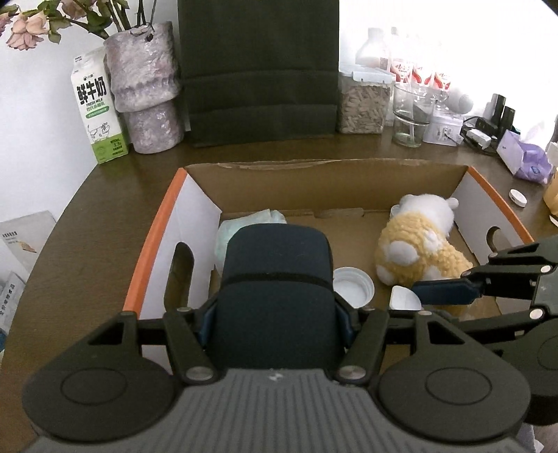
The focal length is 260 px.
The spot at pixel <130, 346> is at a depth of 0.067 meters.
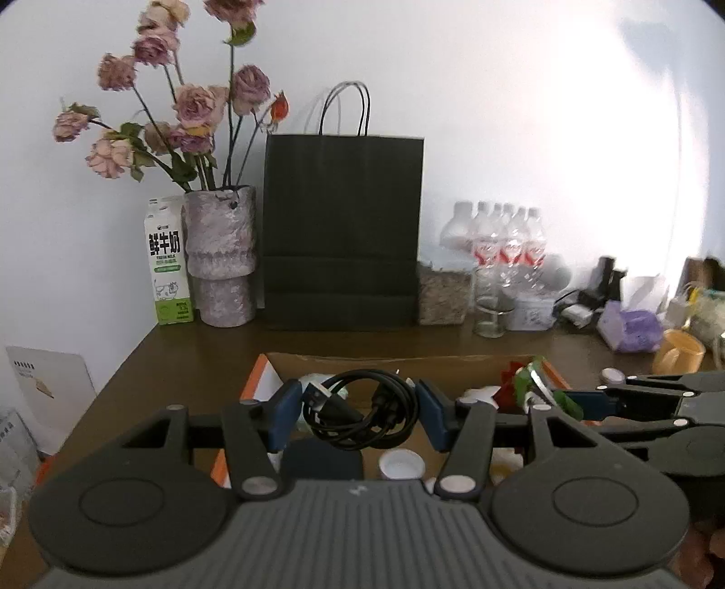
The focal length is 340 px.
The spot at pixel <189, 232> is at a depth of 0.512 meters.
